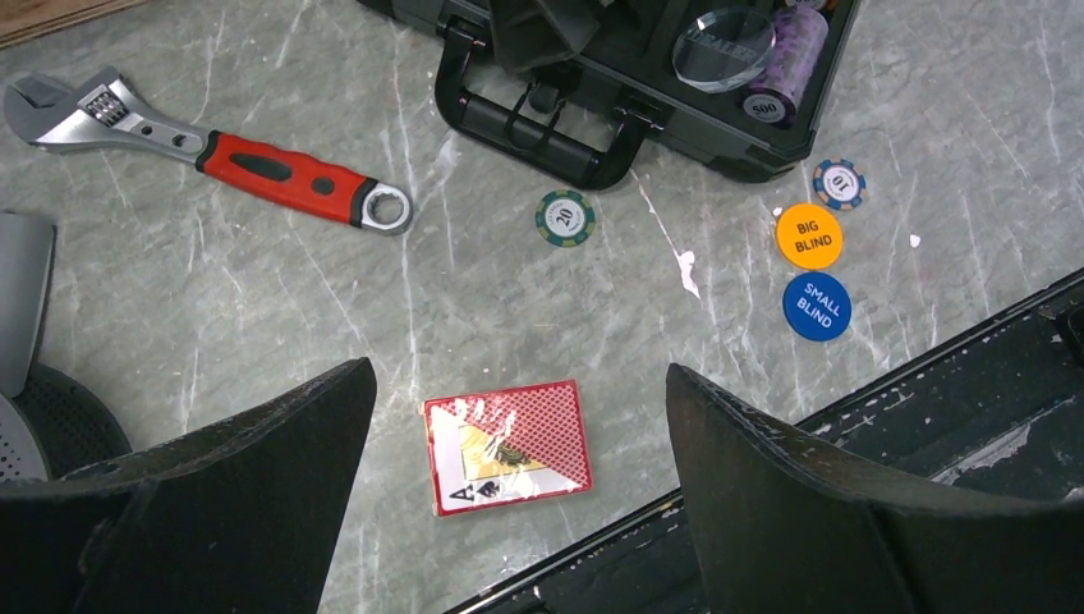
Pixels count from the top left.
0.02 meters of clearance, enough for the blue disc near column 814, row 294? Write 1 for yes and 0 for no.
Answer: 0
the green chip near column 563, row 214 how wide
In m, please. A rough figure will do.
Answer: 0.04
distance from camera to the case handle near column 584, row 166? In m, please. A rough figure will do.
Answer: 0.36
